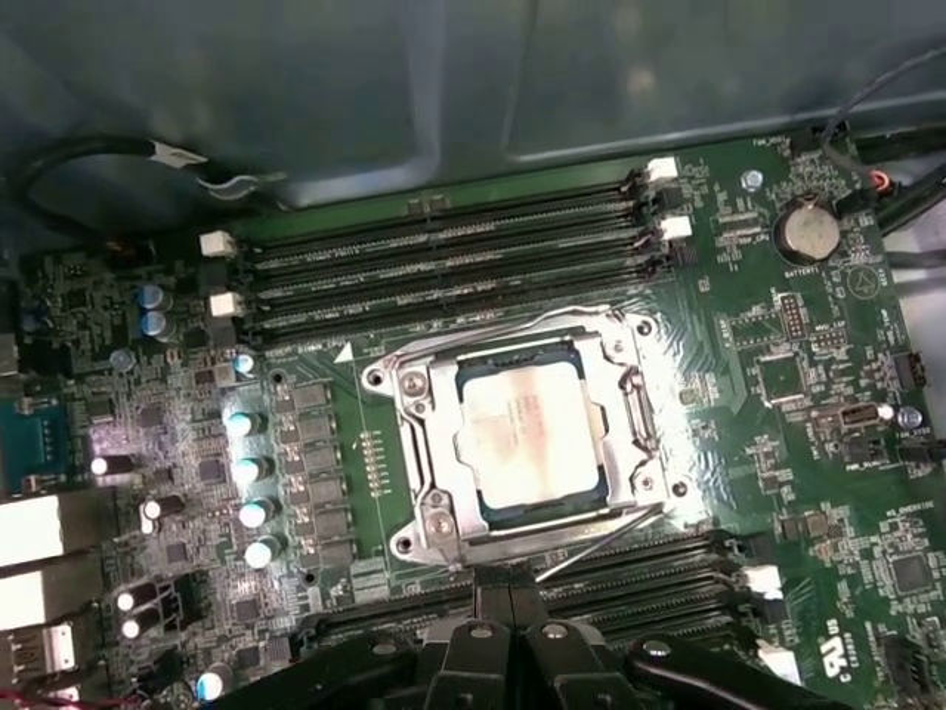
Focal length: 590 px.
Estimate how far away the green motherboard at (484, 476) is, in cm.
20.0
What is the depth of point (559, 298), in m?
0.204
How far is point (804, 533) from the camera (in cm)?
19.9
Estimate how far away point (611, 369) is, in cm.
19.6
